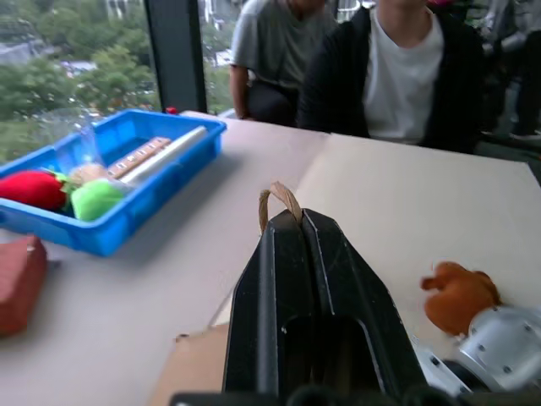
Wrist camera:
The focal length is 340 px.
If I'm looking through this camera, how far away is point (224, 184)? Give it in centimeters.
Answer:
approximately 56.5 cm
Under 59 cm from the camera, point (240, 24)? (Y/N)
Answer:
N
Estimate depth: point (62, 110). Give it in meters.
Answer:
approximately 0.511 m
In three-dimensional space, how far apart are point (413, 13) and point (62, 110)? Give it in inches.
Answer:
approximately 30.1 in
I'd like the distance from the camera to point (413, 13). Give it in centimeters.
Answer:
approximately 77.1 cm
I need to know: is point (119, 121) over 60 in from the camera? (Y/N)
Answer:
N
